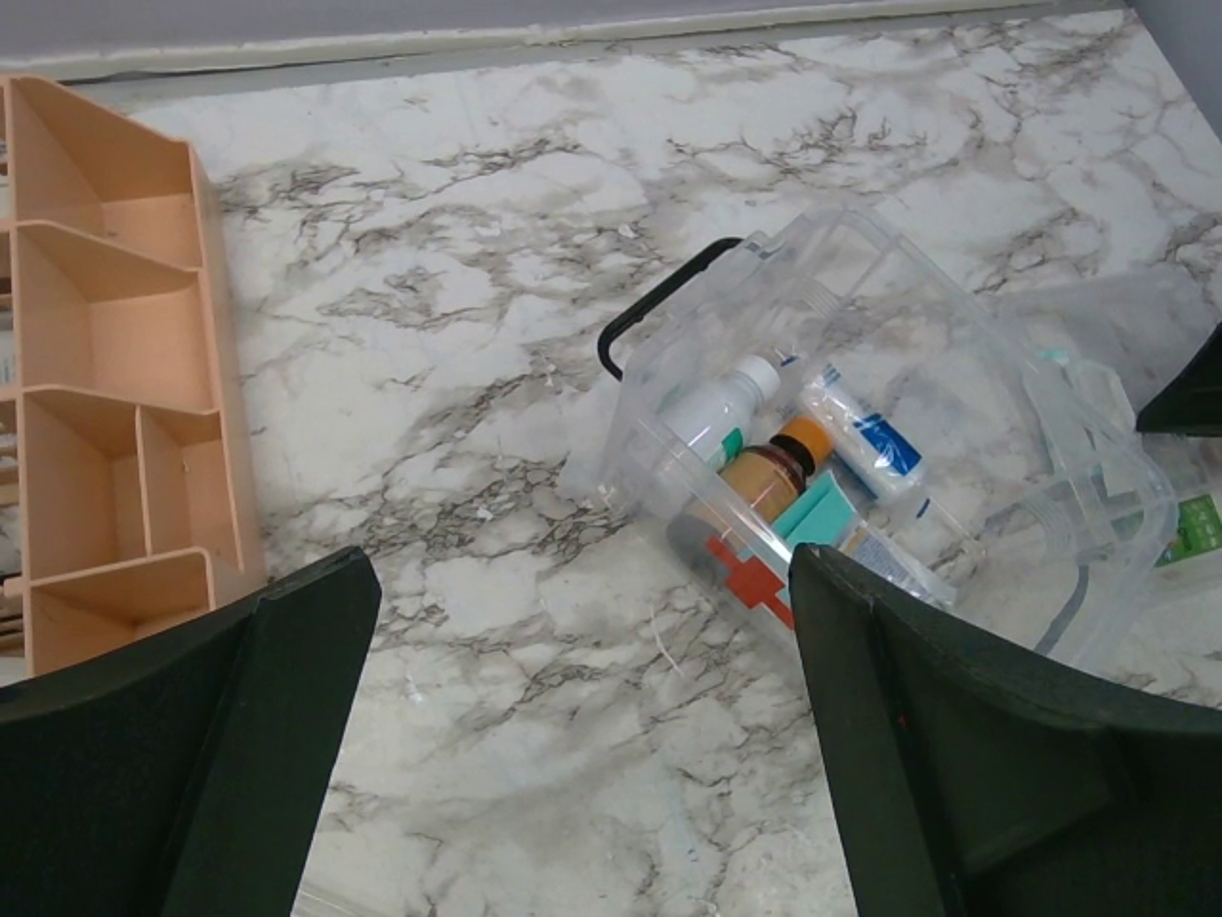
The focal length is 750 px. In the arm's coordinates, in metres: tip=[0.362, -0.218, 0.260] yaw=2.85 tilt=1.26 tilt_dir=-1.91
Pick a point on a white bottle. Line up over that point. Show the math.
White bottle: at (711, 419)
Spot straight below the gripper: (526, 687)
Gap right in the image ≈ 0.088 m
Gap up in the image ≈ 0.130 m
Image right, in the arm's axes = (cos(yaw), sin(yaw)) = (cos(2.85), sin(2.85)) = (-0.958, 0.287)
Image up, in the arm's axes = (-sin(yaw), cos(yaw)) = (-0.287, -0.958)
Move = gap right × image right + gap up × image up = 0.088 × (-0.958, 0.287) + 0.130 × (-0.287, -0.958) = (-0.122, -0.099) m
New position = tip + move = (0.362, -0.218) + (-0.122, -0.099) = (0.240, -0.317) m
Distance to move = √((-0.122)² + (-0.099)²) = 0.157 m
Already lined up (within 0.02 m)? 0.157 ≥ 0.02, so no
